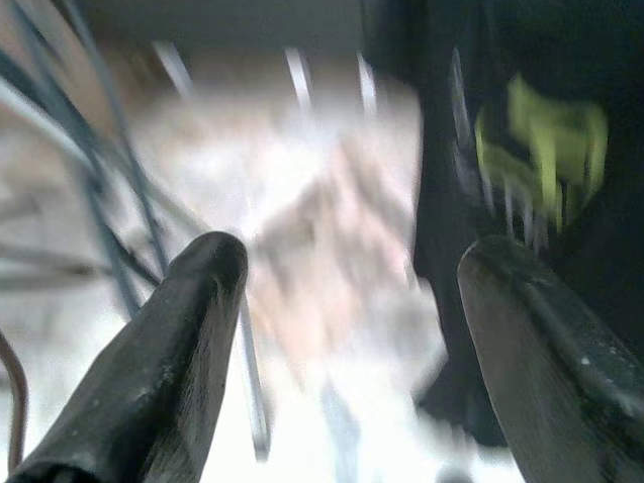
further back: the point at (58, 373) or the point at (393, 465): The point at (58, 373)
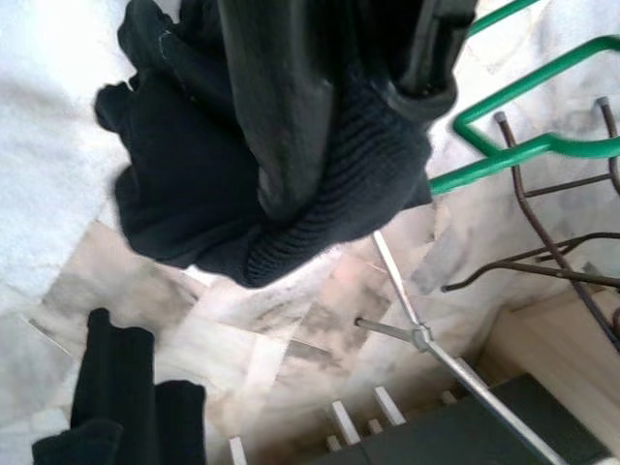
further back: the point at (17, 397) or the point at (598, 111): The point at (598, 111)
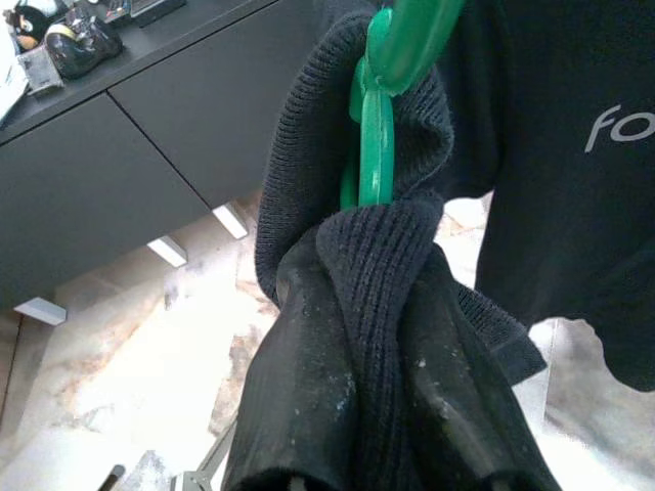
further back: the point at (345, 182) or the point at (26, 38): The point at (26, 38)
